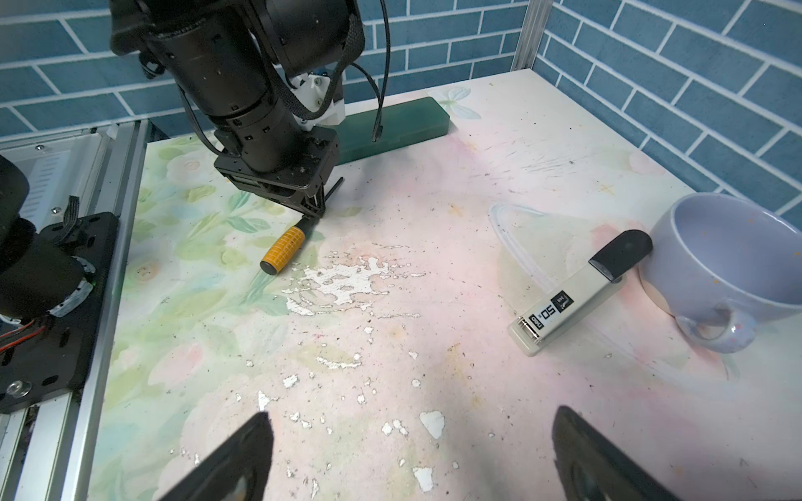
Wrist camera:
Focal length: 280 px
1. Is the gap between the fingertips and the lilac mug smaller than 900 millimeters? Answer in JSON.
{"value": true}
